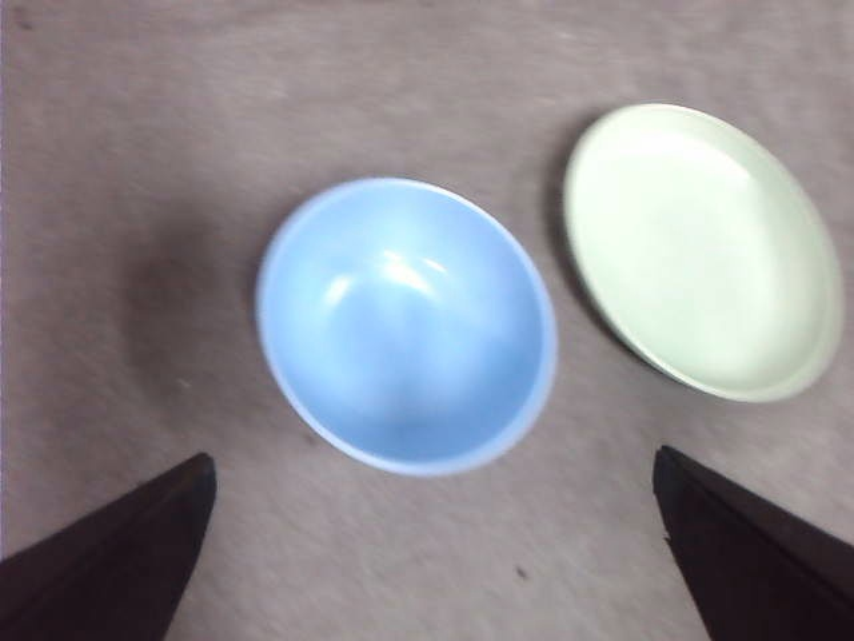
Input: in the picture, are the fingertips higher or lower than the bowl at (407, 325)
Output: lower
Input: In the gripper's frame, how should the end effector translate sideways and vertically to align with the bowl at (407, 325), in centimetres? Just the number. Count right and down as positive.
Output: (-1.6, 4.1)
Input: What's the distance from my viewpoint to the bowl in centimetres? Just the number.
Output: 31.4
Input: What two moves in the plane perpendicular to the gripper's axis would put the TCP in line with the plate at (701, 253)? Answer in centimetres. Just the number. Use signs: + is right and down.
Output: (17.4, 2.8)
